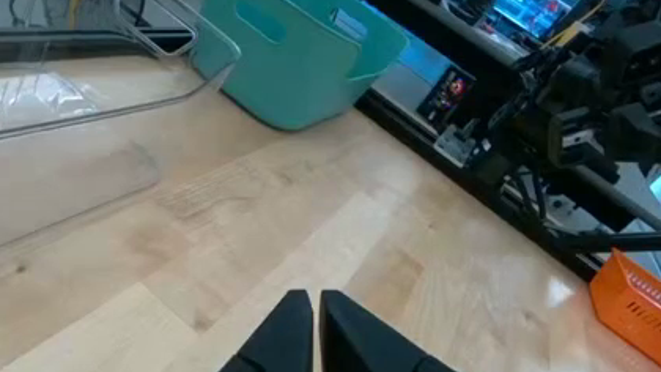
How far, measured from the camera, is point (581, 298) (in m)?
0.63

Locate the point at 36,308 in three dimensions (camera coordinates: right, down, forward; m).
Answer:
(-0.140, 0.058, 0.224)

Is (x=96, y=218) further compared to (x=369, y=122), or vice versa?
(x=369, y=122)

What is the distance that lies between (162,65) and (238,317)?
1.025ft

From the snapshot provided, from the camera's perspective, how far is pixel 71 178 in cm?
30.5

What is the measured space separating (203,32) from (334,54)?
14.0 centimetres

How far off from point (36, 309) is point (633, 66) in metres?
0.56

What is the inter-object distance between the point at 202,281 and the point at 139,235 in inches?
1.90

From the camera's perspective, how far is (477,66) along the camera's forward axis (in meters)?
1.09

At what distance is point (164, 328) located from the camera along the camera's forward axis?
0.844 feet

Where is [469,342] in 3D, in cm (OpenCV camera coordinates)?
(11.0, 12.6, 41.7)

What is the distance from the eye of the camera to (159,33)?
0.55 m

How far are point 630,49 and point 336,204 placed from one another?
0.32 m

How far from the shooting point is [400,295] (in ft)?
1.36

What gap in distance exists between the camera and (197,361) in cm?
25.3

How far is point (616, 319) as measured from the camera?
611mm

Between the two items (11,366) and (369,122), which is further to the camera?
(369,122)

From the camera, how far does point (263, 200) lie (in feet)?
1.35

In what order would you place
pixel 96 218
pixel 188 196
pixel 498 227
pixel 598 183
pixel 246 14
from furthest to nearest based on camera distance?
pixel 598 183 → pixel 498 227 → pixel 246 14 → pixel 188 196 → pixel 96 218

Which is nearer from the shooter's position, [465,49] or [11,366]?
[11,366]

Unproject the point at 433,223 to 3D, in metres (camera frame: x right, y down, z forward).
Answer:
(0.109, 0.041, 0.570)

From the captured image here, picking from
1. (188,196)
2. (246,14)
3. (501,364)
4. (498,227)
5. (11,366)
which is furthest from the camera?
(498,227)

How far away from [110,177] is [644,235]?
2.268 ft
